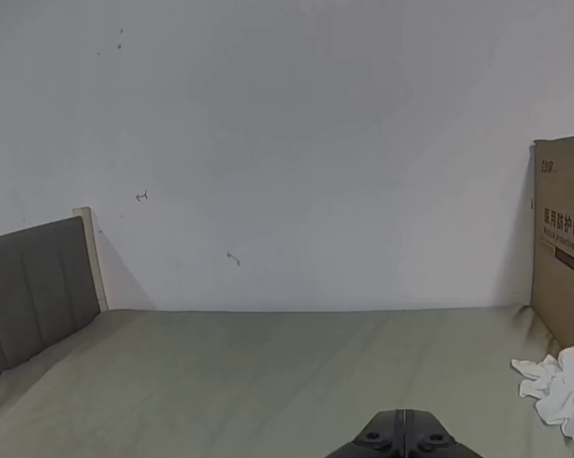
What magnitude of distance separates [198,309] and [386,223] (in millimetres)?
709

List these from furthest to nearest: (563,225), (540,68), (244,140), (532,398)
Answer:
(244,140) > (540,68) > (563,225) > (532,398)

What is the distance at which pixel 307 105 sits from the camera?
1112 millimetres

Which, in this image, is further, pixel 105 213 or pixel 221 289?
pixel 105 213

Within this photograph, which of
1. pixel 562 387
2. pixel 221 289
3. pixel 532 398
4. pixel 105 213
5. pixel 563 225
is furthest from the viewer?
pixel 105 213

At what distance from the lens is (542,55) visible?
0.88m

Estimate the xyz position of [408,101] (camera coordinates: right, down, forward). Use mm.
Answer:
(323, -364, 1023)

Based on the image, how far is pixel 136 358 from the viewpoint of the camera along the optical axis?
959 mm

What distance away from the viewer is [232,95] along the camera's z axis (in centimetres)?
117.7

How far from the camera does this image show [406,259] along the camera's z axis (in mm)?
1095

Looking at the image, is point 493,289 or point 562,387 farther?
point 493,289

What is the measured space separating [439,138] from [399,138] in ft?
0.38

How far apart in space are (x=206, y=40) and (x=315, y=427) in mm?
1140

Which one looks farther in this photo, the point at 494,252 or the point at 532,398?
the point at 494,252

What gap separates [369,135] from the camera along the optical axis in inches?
42.20

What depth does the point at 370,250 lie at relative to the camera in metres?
1.12

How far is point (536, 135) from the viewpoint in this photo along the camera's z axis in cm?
92.3

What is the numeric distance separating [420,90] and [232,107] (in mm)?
562

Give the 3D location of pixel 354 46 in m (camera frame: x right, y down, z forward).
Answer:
(0.167, -0.527, 1.044)

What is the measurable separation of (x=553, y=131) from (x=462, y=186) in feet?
1.05

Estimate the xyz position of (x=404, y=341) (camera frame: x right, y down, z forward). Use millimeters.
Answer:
(278, 274, 887)

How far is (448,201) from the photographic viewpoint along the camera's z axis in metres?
1.03

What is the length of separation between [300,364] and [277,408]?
0.17 meters
